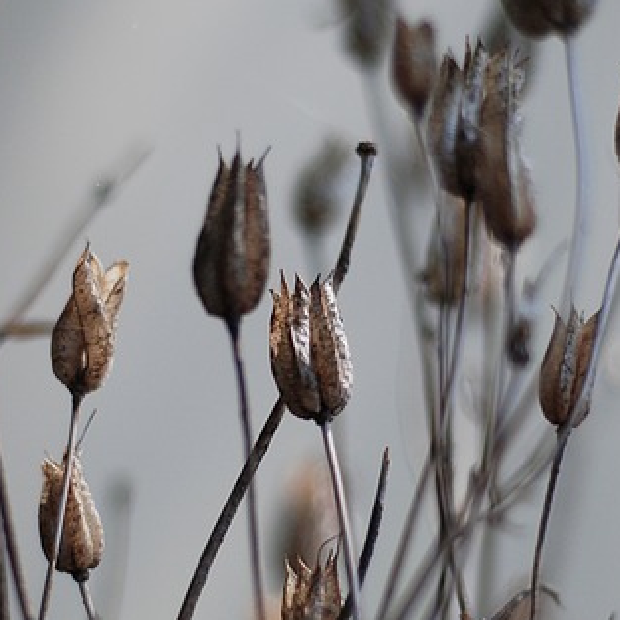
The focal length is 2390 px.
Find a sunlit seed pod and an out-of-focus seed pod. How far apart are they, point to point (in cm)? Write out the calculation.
Sunlit seed pod: pixel (234, 242), depth ≈ 24.7 cm
Out-of-focus seed pod: pixel (504, 155), depth ≈ 25.3 cm
Difference across the image ≈ 3.0 cm
Depth difference = 25.3 − 24.7 = 0.6 cm
Distance = √(difference across the image² + depth difference²) = √(3.0² + 0.6²) = 3.1 cm
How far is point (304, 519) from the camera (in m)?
0.307
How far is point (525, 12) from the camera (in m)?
0.269
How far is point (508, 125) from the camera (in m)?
0.254
